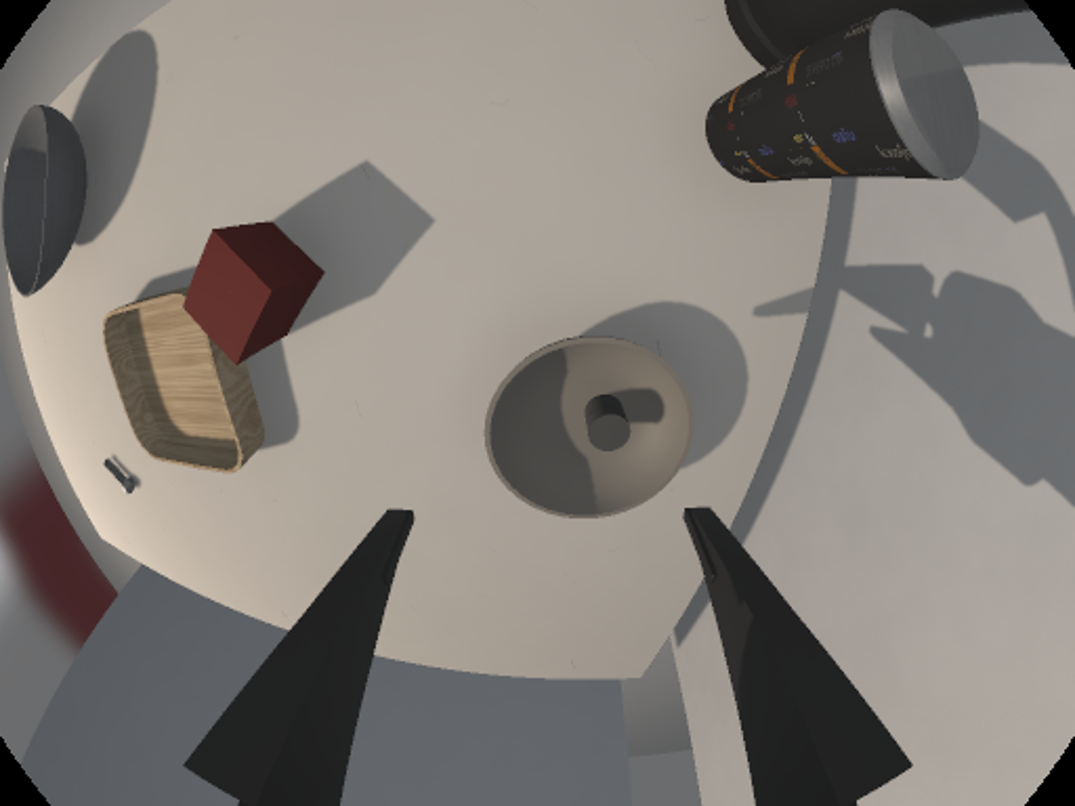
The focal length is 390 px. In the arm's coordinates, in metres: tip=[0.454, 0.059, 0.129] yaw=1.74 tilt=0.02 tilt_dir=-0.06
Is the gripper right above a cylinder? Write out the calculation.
Cylinder: at (607, 422)
Spot straight below the gripper: (548, 380)
Gap right in the picture ≈ 0.031 m
Gap up in the picture ≈ -0.014 m
Picture right, in the arm's axes = (cos(yaw), sin(yaw)) = (cos(1.74), sin(1.74)) = (-0.168, 0.986)
Picture up, in the arm's axes = (-sin(yaw), cos(yaw)) = (-0.986, -0.168)
Move = gap right × picture right + gap up × picture up = 0.031 × (-0.168, 0.986) + (-0.014) × (-0.986, -0.168) = (0.009, 0.033) m
Goal = tip + move = (0.454, 0.059) + (0.009, 0.033) = (0.463, 0.092) m
Distance to move = √(0.009² + 0.033²) = 0.034 m
Lined up (within 0.02 m)? 0.034 ≥ 0.02, so no
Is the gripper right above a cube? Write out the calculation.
Cube: at (250, 288)
Spot straight below the gripper: (548, 380)
Gap right in the picture ≈ -0.144 m
Gap up in the picture ≈ 0.073 m
Picture right, in the arm's axes = (cos(yaw), sin(yaw)) = (cos(1.74), sin(1.74)) = (-0.168, 0.986)
Picture up, in the arm's axes = (-sin(yaw), cos(yaw)) = (-0.986, -0.168)
Move = gap right × picture right + gap up × picture up = -0.144 × (-0.168, 0.986) + 0.073 × (-0.986, -0.168) = (-0.048, -0.154) m
Goal = tip + move = (0.454, 0.059) + (-0.048, -0.154) = (0.406, -0.095) m
Distance to move = √((-0.048)² + (-0.154)²) = 0.161 m
Lined up (within 0.02 m)? 0.161 ≥ 0.02, so no
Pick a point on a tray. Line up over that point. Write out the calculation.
Tray: at (181, 387)
Spot straight below the gripper: (548, 380)
Gap right in the picture ≈ -0.303 m
Gap up in the picture ≈ 0.003 m
Picture right, in the arm's axes = (cos(yaw), sin(yaw)) = (cos(1.74), sin(1.74)) = (-0.168, 0.986)
Picture up, in the arm's axes = (-sin(yaw), cos(yaw)) = (-0.986, -0.168)
Move = gap right × picture right + gap up × picture up = -0.303 × (-0.168, 0.986) + 0.003 × (-0.986, -0.168) = (0.048, -0.299) m
Goal = tip + move = (0.454, 0.059) + (0.048, -0.299) = (0.502, -0.240) m
Distance to move = √(0.048² + (-0.299)²) = 0.303 m
Already lined up (within 0.02 m)? 0.303 ≥ 0.02, so no
